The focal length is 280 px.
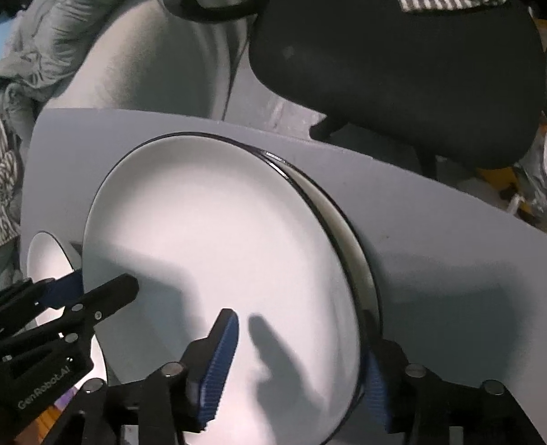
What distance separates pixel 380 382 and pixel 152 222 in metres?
0.131

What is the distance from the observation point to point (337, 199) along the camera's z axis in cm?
13.0

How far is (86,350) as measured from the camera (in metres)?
0.088

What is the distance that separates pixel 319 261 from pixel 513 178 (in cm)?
60.2

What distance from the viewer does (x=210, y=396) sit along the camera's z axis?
72mm

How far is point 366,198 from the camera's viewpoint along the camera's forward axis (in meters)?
0.125

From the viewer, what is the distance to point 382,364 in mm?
76

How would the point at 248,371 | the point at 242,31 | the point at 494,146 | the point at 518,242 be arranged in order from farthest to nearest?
the point at 242,31, the point at 494,146, the point at 248,371, the point at 518,242

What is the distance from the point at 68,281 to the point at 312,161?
160 millimetres

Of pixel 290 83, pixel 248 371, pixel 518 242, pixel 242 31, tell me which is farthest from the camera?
pixel 242 31

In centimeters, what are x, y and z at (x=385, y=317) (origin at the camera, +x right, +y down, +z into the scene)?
(5.5, 4.7, 12.5)

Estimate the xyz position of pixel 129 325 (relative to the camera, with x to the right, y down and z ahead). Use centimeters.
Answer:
(-9.1, 6.2, 14.9)

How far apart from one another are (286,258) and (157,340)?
0.103m

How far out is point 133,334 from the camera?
14.9 cm

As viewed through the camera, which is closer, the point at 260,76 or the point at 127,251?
the point at 127,251

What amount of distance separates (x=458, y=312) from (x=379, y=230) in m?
0.059

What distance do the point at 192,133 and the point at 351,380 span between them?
0.116m

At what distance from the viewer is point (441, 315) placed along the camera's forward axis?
0.115m

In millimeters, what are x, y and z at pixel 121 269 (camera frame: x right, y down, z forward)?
(-91, 26, 147)

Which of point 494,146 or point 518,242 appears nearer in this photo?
point 518,242

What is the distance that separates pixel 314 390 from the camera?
0.111 meters

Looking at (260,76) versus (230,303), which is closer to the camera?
(230,303)

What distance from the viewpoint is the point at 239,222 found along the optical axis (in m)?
0.127
